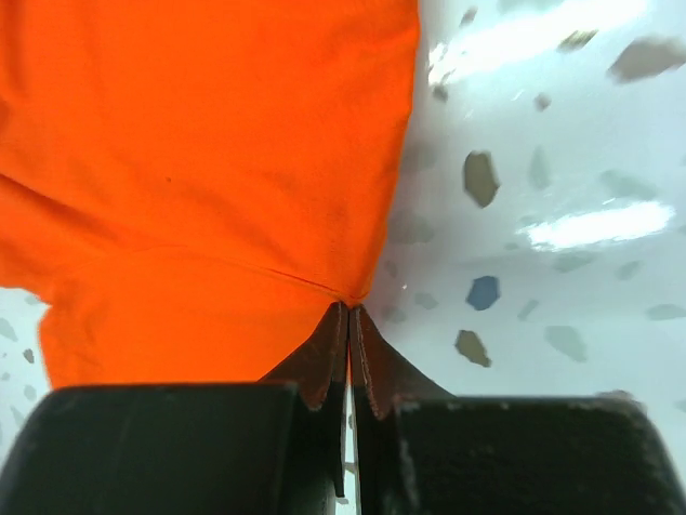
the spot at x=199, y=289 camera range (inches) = 8.1
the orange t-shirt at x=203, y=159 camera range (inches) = 7.3
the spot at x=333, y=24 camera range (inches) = 6.0
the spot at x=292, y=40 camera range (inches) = 6.2
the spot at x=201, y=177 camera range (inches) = 7.4
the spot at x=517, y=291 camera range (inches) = 6.5
